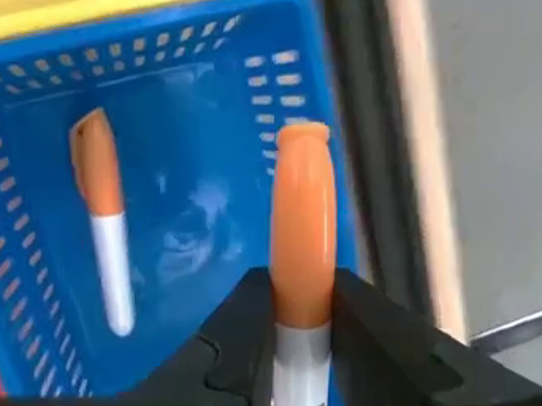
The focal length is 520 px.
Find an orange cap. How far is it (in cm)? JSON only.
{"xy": [303, 216], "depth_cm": 9.0}
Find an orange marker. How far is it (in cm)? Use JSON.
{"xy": [92, 140], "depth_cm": 18.1}
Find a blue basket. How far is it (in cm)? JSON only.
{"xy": [202, 73], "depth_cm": 19.5}
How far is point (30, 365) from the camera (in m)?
0.161
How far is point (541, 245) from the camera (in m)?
1.335
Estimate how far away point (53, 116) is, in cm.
18.5
